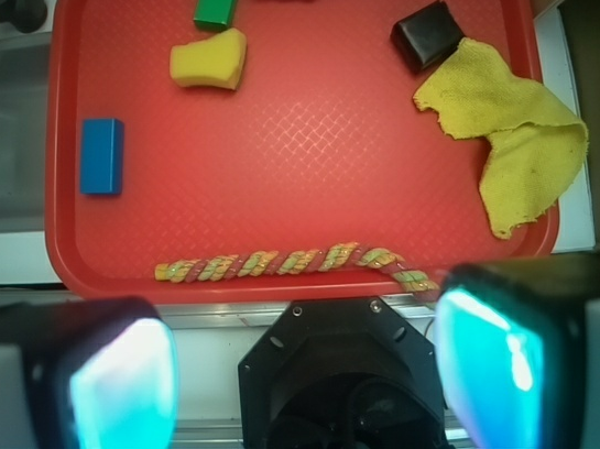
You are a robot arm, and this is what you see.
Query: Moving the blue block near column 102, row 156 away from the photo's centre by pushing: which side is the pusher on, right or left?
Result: right
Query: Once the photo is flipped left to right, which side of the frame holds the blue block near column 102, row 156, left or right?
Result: right
